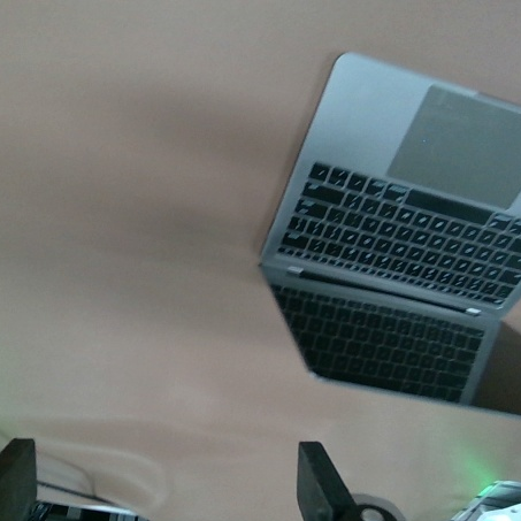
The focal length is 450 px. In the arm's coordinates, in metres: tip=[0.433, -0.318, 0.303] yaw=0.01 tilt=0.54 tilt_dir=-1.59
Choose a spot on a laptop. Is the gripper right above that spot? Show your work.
Laptop: at (416, 224)
Going straight down, the gripper lands at: (188, 152)
Error right in the image ≈ 0.229 m
Error up in the image ≈ -0.075 m
Image right, in the arm's axes = (cos(yaw), sin(yaw)) = (cos(0.01), sin(0.01)) = (1.000, 0.010)
Image up, in the arm's axes = (-sin(yaw), cos(yaw)) = (-0.010, 1.000)
Move = error right · image right + error up · image up = 0.229 · (1.000, 0.010) + (-0.075) · (-0.010, 1.000) = (0.230, -0.073) m
Target = tip + move = (0.433, -0.318) + (0.230, -0.073) = (0.663, -0.391) m
Distance to move = √(0.230² + (-0.073)²) = 0.241 m
Lined up (within 0.02 m)? 0.241 ≥ 0.02, so no
